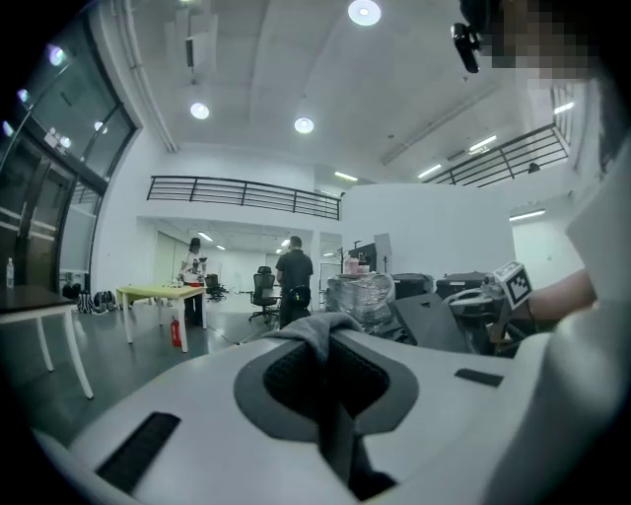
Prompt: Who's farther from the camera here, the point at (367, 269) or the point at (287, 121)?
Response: the point at (287, 121)

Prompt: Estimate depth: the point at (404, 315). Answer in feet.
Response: 2.4 feet

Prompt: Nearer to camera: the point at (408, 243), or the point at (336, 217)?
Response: the point at (408, 243)

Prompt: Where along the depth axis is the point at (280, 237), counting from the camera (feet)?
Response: 16.7 feet

